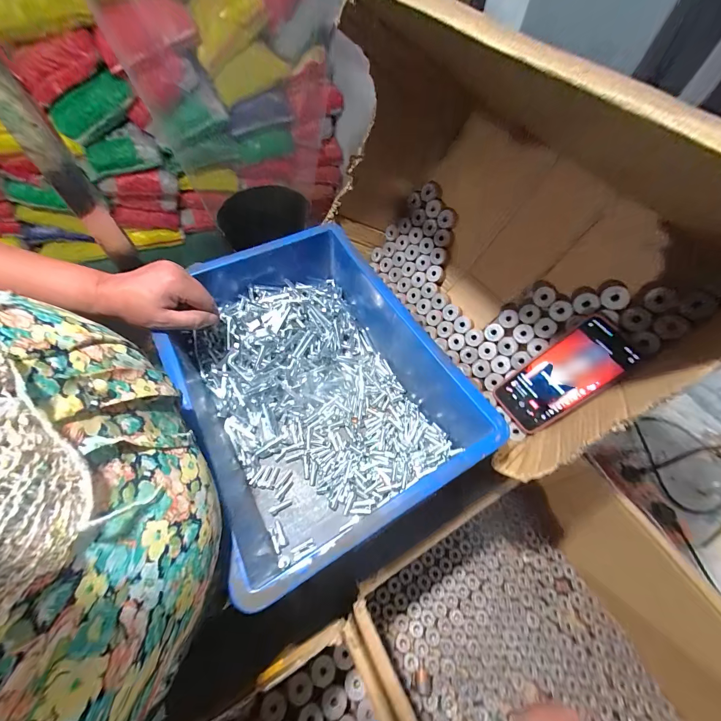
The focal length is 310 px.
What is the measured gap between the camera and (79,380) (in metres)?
0.20

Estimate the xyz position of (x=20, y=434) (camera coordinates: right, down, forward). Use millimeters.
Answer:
(-168, 37, 155)

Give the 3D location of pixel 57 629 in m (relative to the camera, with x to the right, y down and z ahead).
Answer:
(-0.131, 0.116, 0.135)

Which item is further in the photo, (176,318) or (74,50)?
(74,50)

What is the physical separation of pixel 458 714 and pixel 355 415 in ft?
1.50

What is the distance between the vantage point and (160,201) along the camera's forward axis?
1630mm

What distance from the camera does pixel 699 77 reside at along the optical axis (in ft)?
1.50

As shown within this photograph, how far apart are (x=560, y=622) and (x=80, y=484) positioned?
695 millimetres

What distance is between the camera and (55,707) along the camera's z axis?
123 millimetres

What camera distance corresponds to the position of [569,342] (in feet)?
1.31

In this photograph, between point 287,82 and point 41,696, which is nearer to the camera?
point 41,696

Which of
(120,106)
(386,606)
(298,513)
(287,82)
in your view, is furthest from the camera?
(287,82)

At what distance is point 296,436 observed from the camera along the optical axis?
0.45m

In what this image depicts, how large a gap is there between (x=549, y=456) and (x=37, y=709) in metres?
0.40

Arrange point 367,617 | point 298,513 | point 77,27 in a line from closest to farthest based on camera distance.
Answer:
point 367,617 → point 298,513 → point 77,27

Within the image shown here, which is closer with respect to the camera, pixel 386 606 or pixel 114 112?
pixel 386 606

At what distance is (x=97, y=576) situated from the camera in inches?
6.26

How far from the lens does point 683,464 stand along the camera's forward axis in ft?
2.18

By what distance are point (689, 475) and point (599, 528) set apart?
35.0 centimetres

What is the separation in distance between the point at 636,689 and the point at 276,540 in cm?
59.8

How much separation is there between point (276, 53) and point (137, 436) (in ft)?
7.06

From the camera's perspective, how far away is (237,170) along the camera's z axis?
5.651 ft

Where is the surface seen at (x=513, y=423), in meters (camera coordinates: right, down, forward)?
(0.223, 0.092, 0.459)
